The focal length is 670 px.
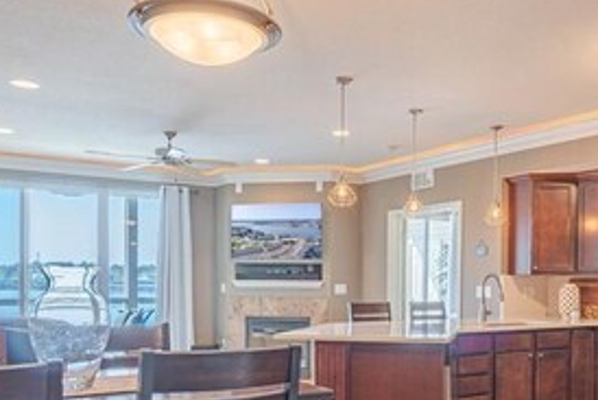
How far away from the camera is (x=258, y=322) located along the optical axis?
27.9 ft

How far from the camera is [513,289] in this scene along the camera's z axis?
6196 millimetres

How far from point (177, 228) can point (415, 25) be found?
18.6 ft

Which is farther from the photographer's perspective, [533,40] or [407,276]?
[407,276]

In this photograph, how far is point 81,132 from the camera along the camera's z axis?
22.3 ft

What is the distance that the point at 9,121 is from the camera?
642 centimetres

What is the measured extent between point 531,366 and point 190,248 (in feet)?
16.5

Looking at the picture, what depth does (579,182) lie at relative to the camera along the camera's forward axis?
6.03 meters

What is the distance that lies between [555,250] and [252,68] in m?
3.28

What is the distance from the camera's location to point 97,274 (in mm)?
8599

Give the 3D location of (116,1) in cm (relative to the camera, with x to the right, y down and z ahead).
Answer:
(-87, -95, 364)

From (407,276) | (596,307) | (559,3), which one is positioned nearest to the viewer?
(559,3)

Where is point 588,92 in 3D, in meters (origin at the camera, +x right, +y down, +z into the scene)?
(2.12, -0.77, 4.78)

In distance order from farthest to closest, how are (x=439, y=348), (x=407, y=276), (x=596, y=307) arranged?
(x=407, y=276) → (x=596, y=307) → (x=439, y=348)

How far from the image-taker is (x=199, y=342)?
883cm

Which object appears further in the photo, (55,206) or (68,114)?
(55,206)

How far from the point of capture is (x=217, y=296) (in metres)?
8.95

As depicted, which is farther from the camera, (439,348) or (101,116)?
(101,116)

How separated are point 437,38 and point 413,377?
6.56ft

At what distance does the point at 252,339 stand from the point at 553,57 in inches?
217

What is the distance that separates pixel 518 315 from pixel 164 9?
5003 millimetres

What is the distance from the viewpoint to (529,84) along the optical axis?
4.63 meters

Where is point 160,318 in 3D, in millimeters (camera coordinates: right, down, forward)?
(-1714, 1533, 8605)
